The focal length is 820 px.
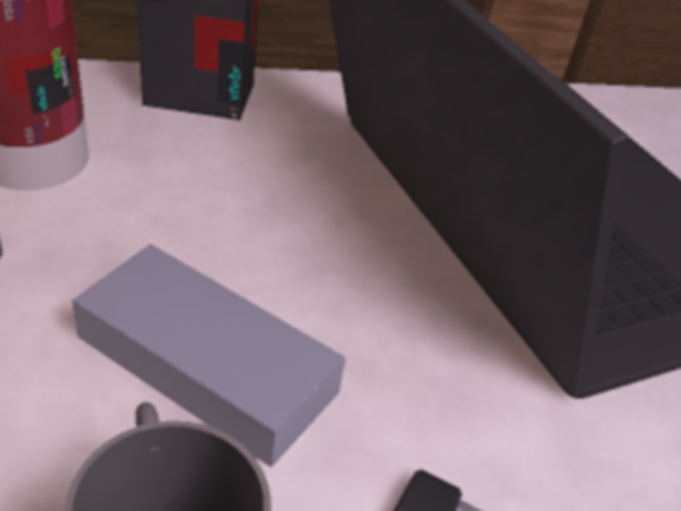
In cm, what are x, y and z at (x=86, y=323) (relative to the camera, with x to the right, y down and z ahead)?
(-15.9, 4.2, 50.1)

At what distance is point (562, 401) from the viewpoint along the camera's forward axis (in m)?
0.529

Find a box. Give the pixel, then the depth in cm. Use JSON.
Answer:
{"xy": [209, 351], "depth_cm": 47.7}

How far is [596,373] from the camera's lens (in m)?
0.534

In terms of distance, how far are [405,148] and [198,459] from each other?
332 millimetres

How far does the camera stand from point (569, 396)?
0.530 meters

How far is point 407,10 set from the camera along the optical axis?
20.43 inches

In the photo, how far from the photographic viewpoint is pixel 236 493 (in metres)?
0.375

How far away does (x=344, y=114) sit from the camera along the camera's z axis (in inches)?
29.75

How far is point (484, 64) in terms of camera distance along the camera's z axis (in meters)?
0.452

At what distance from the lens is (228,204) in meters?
0.639

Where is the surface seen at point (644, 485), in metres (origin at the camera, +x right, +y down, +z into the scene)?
(0.177, 0.135, 0.489)
